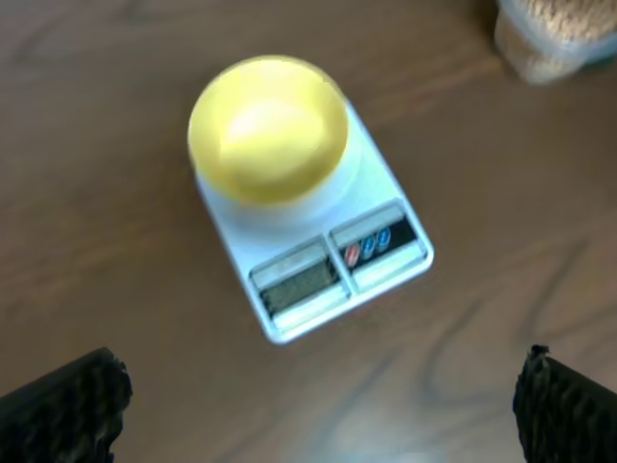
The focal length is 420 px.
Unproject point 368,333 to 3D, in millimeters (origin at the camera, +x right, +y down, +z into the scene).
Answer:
(49, 84, 342)

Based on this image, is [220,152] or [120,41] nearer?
[220,152]

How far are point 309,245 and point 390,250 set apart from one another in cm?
6.7

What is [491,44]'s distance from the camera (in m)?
0.415

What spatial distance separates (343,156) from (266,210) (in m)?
0.067

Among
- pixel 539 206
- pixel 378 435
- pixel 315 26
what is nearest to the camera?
pixel 378 435

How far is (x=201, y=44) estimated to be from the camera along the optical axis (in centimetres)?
42.9

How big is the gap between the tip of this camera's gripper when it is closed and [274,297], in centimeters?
24.3

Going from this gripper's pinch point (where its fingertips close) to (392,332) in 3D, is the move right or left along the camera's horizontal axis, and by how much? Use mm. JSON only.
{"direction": "right", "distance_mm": 66}

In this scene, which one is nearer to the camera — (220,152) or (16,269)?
(220,152)

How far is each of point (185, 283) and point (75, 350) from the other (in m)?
0.103

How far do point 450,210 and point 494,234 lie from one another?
0.043 meters

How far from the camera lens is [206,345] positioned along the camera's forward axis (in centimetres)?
34.5

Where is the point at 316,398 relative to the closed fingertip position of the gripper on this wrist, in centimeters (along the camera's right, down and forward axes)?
(0.4, 9.8, 23.5)

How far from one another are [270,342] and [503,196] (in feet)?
0.795

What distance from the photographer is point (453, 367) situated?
33.2cm

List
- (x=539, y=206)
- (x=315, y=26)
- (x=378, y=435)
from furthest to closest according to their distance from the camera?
(x=315, y=26) → (x=539, y=206) → (x=378, y=435)

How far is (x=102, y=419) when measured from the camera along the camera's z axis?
0.287 ft

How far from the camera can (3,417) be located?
63 millimetres

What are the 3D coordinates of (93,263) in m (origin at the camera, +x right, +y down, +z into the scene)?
(-0.187, 0.027, 0.369)

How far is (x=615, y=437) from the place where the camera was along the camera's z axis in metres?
0.063

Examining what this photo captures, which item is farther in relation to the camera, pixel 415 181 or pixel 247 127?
pixel 415 181

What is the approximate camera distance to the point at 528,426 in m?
0.088

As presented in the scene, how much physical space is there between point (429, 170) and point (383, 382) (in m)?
0.191

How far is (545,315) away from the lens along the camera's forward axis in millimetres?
339

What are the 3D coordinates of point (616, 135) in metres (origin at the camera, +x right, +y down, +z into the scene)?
(0.293, -0.091, 0.382)

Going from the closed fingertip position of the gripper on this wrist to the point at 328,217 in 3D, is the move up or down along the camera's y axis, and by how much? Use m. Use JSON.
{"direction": "up", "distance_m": 0.045}
